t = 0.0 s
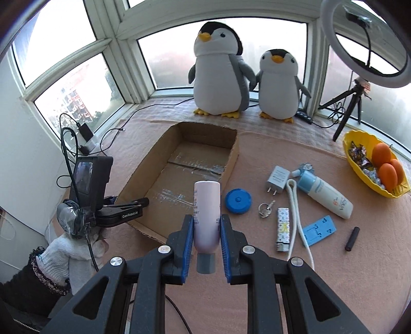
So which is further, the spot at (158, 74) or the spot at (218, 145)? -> The spot at (158, 74)
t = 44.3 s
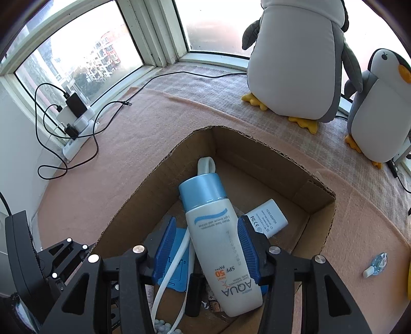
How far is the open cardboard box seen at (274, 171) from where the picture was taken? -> About 16.3 centimeters
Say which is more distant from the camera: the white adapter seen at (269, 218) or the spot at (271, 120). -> The spot at (271, 120)
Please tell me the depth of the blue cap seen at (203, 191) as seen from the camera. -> About 14.4 centimeters
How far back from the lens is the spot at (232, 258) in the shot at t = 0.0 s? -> About 7.2 centimeters
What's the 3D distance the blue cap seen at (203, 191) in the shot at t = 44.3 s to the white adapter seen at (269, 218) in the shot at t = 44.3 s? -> About 7.3 centimeters
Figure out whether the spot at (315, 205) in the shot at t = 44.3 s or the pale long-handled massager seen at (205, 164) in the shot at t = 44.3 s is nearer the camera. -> The spot at (315, 205) in the shot at t = 44.3 s
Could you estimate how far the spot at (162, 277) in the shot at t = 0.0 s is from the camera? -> About 6.3 centimeters
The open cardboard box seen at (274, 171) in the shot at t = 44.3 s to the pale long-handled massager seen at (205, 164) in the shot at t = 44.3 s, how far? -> About 8.0 centimeters
